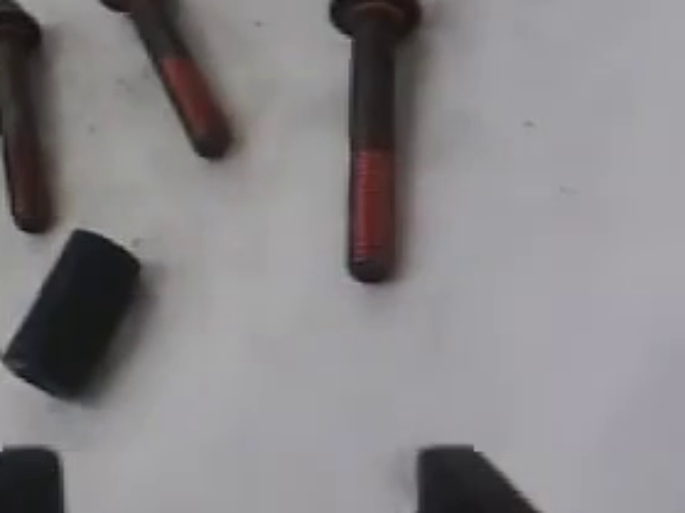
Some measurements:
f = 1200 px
Pixel (209,119) appears at a camera distance of 26.7 cm.
Pixel (207,494) appears at a camera distance of 22.8 cm.
Pixel (551,470) appears at a camera distance of 20.6 cm.
Pixel (121,281) appears at a camera distance of 25.4 cm.
Pixel (583,121) appears at a camera distance of 23.7 cm.
Pixel (656,138) appears at a camera distance of 22.9 cm.
From the lens, pixel (141,18) is about 28.9 cm away.
